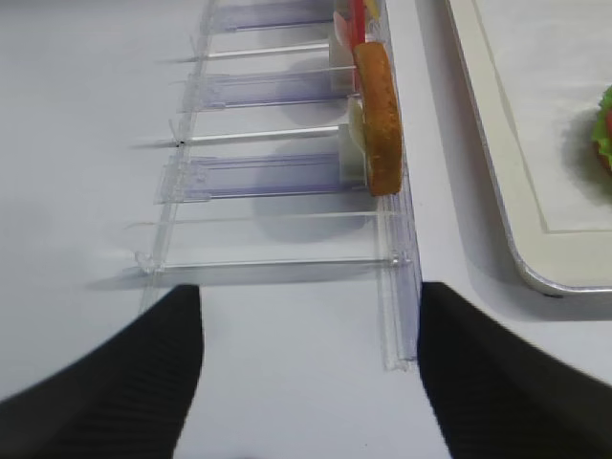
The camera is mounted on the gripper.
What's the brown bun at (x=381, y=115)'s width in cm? 1.9 centimeters
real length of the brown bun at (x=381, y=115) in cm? 9.4 centimeters
